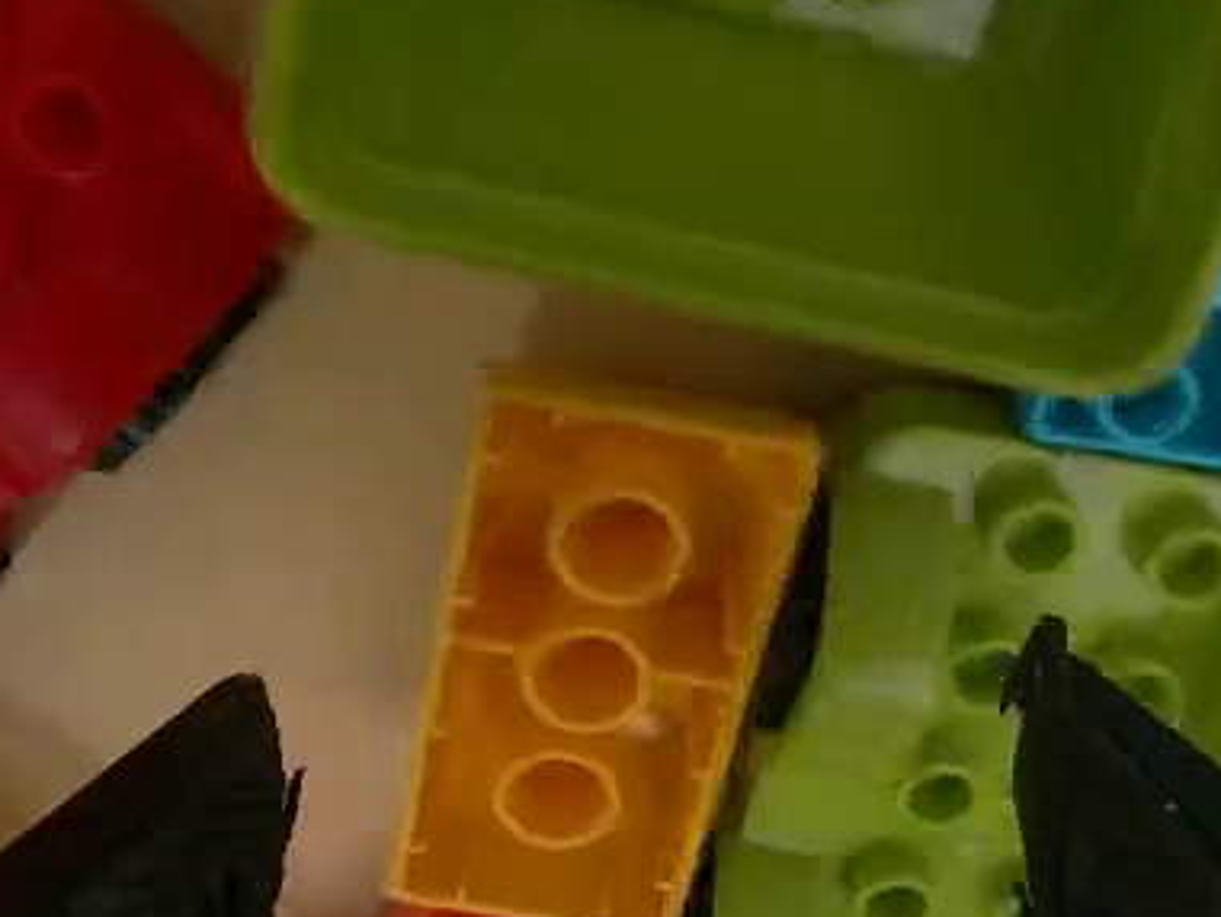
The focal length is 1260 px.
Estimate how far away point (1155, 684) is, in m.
0.127
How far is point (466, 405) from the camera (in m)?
0.142
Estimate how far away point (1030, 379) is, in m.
0.087
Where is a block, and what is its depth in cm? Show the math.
Position in the image: (626, 521)
Endpoints: (441, 629), (749, 688)
Span in the image = √((749 − 441)² + (688 − 629)²) = 314 px
Real span ≈ 3.2 cm
Depth = focal length × real span / span in the image = 1260 × 3.2 / 314 = 12.8 cm
